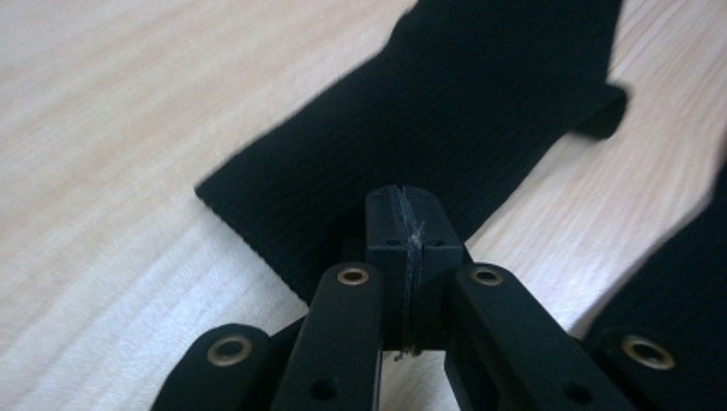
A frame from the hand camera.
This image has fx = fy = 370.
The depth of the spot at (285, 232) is 10 centimetres.
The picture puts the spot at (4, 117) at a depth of 13 centimetres.
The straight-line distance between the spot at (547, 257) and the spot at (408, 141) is 6 centimetres.
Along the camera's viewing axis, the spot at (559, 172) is 13 centimetres out.
